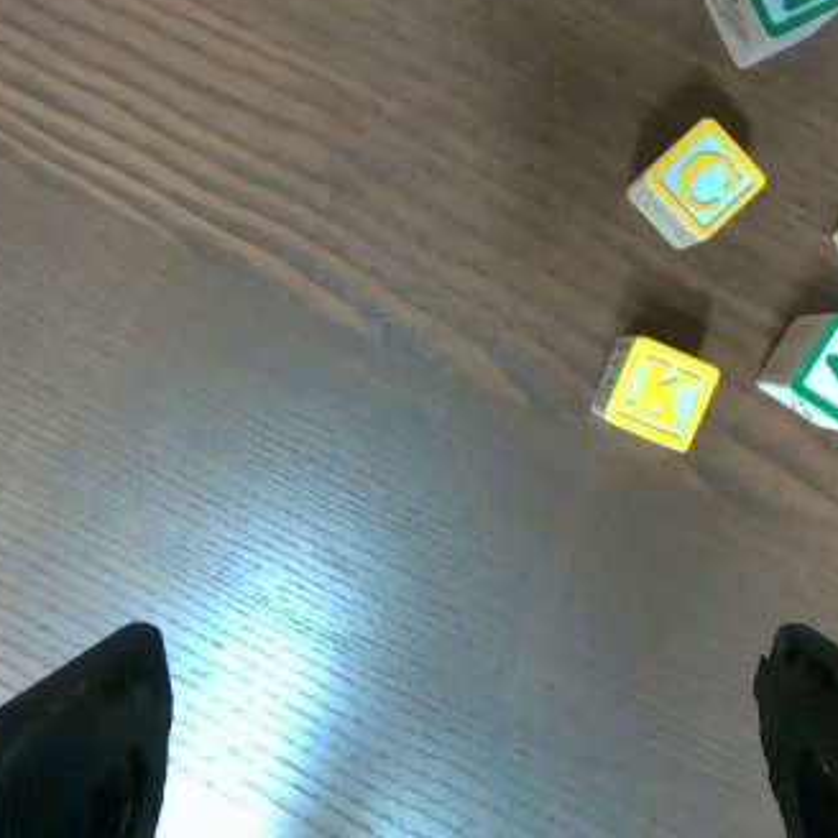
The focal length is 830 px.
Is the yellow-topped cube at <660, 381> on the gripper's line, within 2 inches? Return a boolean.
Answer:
false
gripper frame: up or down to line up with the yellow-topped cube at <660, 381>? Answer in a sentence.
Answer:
In the gripper's own frame, the vertical direction toward the yellow-topped cube at <660, 381> is down.
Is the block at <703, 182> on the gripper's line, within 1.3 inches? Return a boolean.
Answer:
false
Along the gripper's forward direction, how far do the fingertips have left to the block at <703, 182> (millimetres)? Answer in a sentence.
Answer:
Depth-wise, along the approach, the block at <703, 182> lies in front of the fingers by 199 millimetres.
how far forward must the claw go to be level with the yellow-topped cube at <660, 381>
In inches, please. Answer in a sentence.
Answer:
The gripper's remaining advance to be level with the yellow-topped cube at <660, 381> is 6.8 inches.
